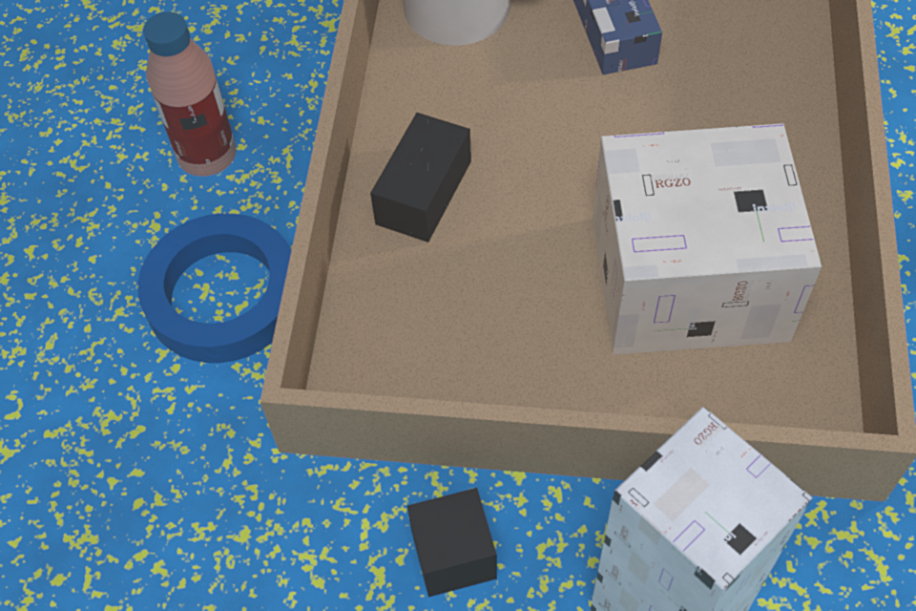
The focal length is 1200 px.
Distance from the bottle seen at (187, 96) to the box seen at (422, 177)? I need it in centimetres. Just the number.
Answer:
17.7
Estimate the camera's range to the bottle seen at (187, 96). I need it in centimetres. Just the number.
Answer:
86.0
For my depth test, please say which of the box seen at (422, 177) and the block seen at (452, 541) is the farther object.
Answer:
box
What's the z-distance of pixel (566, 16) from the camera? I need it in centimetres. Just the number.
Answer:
101.0
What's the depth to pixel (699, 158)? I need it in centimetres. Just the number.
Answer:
80.5
